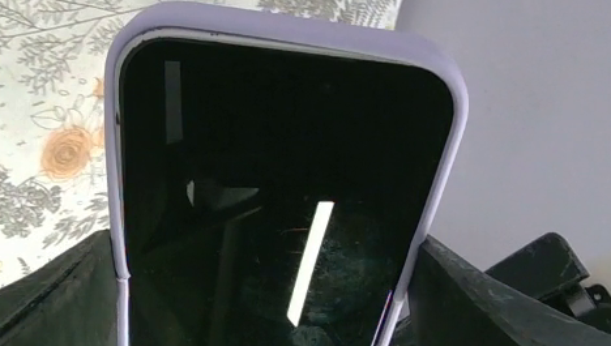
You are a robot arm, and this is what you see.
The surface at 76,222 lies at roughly 0.420 m from the camera.
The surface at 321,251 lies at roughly 0.142 m from the camera.
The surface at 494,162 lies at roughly 0.749 m from the camera.
